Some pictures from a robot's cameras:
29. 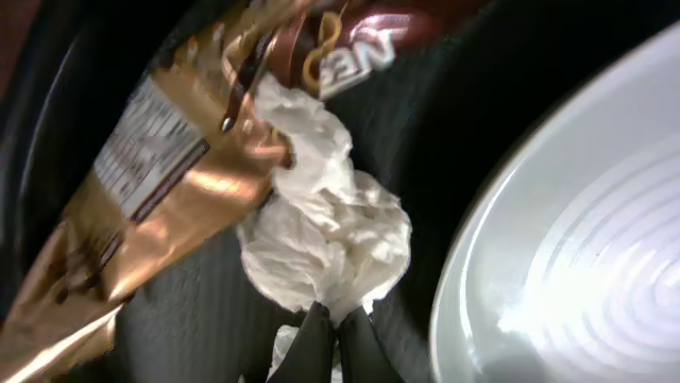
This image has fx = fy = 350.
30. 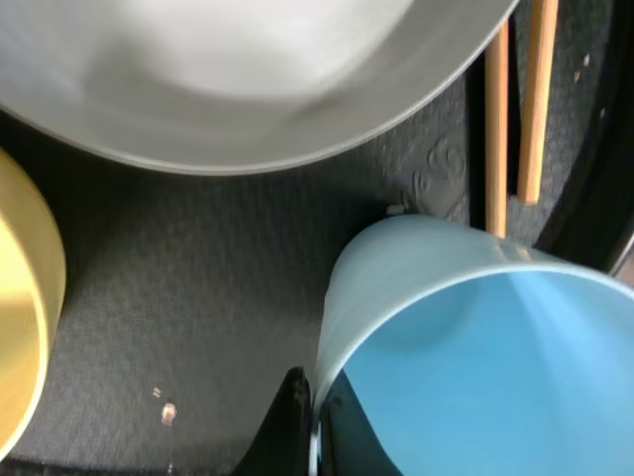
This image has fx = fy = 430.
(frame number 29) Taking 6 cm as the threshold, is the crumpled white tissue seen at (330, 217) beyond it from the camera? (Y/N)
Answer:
Y
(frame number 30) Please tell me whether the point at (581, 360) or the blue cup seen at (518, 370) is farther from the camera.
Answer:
blue cup seen at (518, 370)
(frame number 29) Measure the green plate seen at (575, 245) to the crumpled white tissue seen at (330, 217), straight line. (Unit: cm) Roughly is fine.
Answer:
8
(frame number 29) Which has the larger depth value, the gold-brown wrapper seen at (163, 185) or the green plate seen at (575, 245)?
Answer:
green plate
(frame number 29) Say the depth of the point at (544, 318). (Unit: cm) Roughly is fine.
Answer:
12
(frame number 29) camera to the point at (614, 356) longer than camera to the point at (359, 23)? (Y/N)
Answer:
Y
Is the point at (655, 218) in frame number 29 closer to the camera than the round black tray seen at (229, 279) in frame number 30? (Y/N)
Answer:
Y
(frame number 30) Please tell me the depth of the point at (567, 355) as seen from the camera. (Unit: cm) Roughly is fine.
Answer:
10
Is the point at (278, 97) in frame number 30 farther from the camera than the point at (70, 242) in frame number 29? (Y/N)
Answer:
Y
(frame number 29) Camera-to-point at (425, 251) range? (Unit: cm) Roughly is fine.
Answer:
12
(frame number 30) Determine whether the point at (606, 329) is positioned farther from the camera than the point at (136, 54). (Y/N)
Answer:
N
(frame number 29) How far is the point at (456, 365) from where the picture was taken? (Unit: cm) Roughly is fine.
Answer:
12
